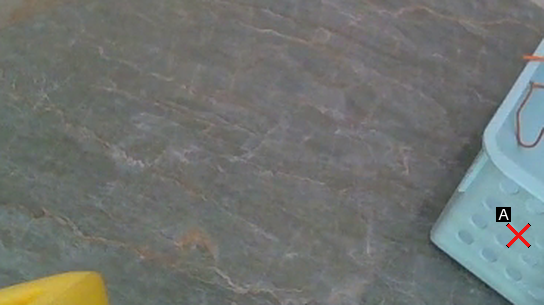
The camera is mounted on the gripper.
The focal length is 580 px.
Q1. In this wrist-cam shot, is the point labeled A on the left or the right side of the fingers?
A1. right

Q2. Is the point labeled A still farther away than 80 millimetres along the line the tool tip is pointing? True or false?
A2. true

